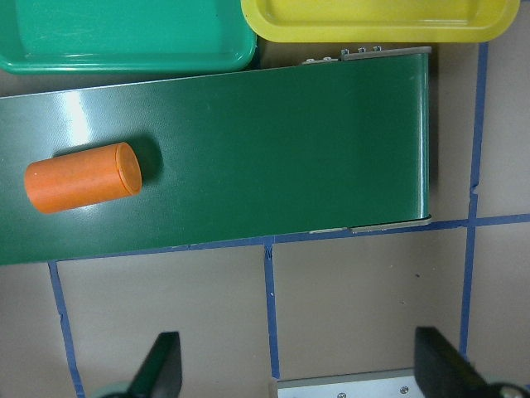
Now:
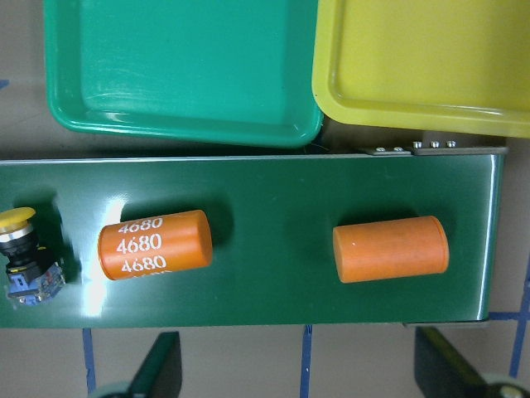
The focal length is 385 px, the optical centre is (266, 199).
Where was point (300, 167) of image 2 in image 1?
[233, 83]
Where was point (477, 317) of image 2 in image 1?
[420, 216]
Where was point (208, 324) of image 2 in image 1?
[163, 246]
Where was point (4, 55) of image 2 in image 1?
out of view
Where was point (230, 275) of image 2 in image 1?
[179, 196]
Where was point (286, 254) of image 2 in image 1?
[230, 170]
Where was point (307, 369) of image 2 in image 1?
[272, 294]
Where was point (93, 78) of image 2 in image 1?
[30, 21]
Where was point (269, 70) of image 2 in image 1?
out of view
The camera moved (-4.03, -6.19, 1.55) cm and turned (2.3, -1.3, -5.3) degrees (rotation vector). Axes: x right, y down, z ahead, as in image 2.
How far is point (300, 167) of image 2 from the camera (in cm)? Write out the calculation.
In image 1: (233, 83)
Lens distortion: small
Corrected for the turn = (233, 83) rotated by (-2.3, 1.3, 5.3) degrees = (252, 98)
Parallax in y = 98 - 167 = -69 px
Pixels from centre = 98 - 199 = -101 px
Depth = (focal length × move down - pixels from centre × move ahead) / parallax = (385 × (-6.19) - (-101) × 1.55) / (-69) = (-2383.15 - (-156.55)) / (-69) = -2226.6 / (-69) = 32.3 cm
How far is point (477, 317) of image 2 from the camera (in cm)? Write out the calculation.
In image 1: (420, 216)
Lens distortion: small
Corrected for the turn = (420, 216) rotated by (-2.3, 1.3, 5.3) degrees = (428, 246)
Parallax in y = 246 - 317 = -71 px
Pixels from centre = 246 - 199 = 47 px
Depth = (focal length × move down - pixels from centre × move ahead) / parallax = (385 × (-6.19) - 47 × 1.55) / (-71) = (-2383.15 - 72.85) / (-71) = -2456 / (-71) = 34.6 cm
